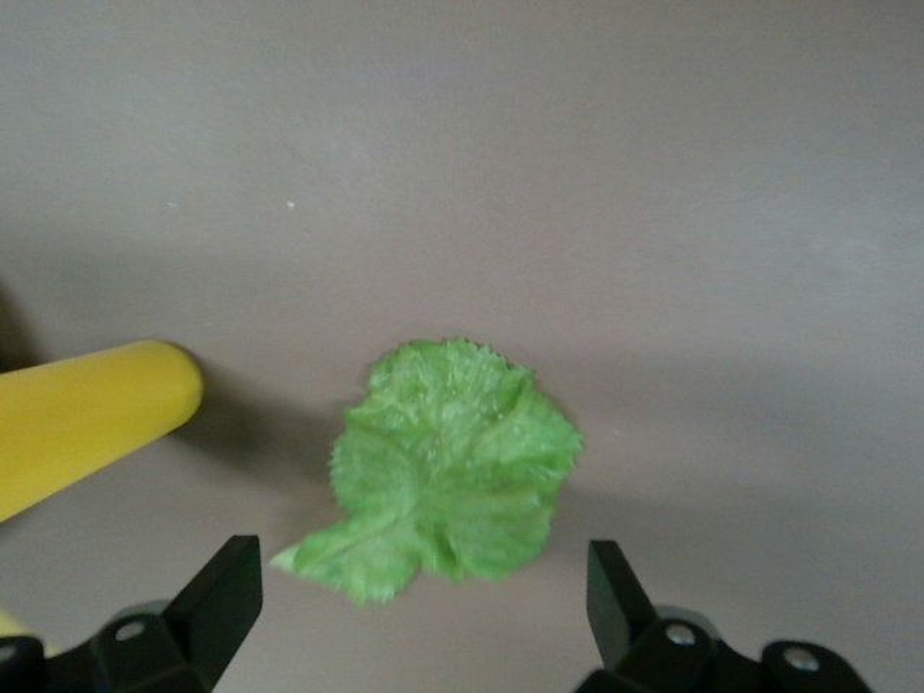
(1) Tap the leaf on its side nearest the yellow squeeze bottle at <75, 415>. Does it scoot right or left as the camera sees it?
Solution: right
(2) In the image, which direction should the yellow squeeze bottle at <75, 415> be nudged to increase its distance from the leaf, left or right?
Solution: left
